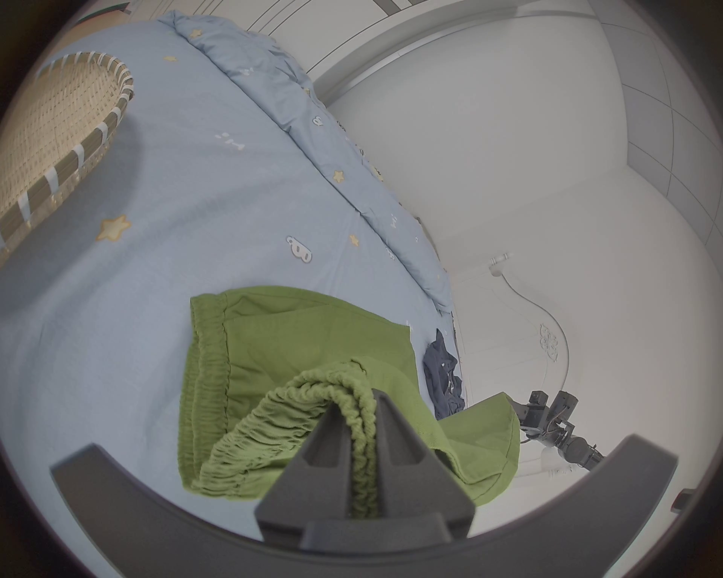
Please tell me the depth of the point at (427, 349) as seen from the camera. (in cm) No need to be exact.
About 62 cm.
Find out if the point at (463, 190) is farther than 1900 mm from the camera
No.
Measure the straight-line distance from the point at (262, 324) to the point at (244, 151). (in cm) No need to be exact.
My estimate is 29 cm.
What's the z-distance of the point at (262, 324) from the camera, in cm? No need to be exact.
The depth is 19 cm.
